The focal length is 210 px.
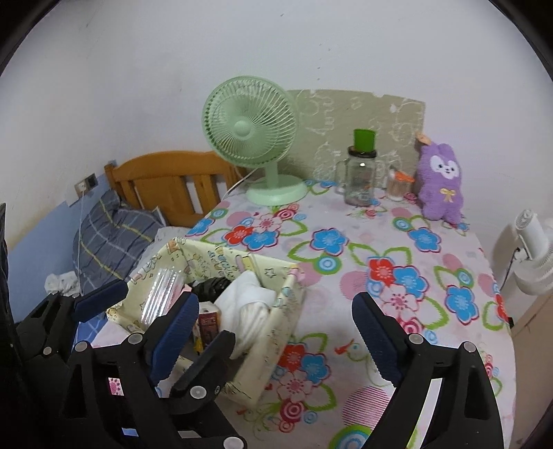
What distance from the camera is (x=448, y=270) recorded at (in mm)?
301

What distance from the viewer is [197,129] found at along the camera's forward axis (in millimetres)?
673

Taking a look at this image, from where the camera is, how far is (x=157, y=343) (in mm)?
70

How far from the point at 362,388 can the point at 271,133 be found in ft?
1.50

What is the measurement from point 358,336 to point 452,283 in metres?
0.22

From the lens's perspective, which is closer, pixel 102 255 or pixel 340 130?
pixel 340 130

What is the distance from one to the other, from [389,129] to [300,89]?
0.27 meters

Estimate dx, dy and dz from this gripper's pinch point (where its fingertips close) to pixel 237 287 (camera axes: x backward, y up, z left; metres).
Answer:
(-0.092, -0.018, 0.041)

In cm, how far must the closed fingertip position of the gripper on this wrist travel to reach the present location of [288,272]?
10.1

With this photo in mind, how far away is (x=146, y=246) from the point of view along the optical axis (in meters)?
0.78

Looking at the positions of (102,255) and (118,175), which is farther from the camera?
(118,175)

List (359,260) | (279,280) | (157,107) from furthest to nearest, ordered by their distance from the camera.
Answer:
(157,107) → (359,260) → (279,280)

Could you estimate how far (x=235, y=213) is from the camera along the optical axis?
535 millimetres

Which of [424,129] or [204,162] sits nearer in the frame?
[424,129]

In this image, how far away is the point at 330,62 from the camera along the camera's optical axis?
41.4cm

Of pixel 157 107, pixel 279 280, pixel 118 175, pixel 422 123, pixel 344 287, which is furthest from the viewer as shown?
pixel 118 175

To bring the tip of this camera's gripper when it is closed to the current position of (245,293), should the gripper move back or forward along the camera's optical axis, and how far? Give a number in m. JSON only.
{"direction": "forward", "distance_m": 0.065}

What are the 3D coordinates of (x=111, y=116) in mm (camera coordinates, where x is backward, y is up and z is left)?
(-744, 639, 872)

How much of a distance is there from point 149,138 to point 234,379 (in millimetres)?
983

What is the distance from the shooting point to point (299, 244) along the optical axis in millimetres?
413

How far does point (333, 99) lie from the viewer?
0.48 metres

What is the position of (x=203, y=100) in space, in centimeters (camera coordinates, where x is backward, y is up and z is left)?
(-59.3, 46.7, 24.5)

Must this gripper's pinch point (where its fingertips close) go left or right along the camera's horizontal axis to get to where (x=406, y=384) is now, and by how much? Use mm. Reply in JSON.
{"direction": "right", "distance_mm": 42}

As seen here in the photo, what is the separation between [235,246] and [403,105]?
22.33 inches

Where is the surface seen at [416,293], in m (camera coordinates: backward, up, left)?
(-0.282, -0.092, -0.231)

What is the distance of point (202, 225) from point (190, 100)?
1.595 ft

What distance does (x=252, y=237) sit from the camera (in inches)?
17.58
